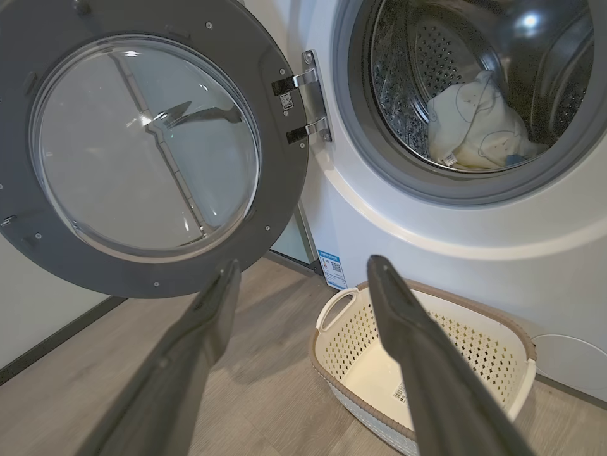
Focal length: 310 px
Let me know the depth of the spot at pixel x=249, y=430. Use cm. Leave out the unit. 54.6
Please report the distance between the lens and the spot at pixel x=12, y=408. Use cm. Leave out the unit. 76.0
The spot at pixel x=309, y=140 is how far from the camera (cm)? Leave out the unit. 51.2
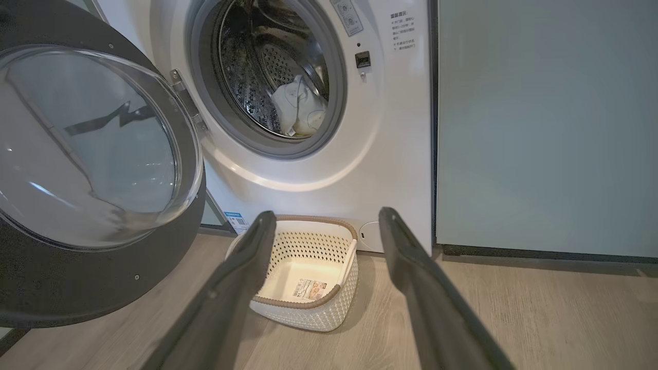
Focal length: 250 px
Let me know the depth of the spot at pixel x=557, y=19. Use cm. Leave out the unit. 27.0
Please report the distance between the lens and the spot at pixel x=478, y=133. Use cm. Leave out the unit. 37.7
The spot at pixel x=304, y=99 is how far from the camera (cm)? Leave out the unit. 61.2
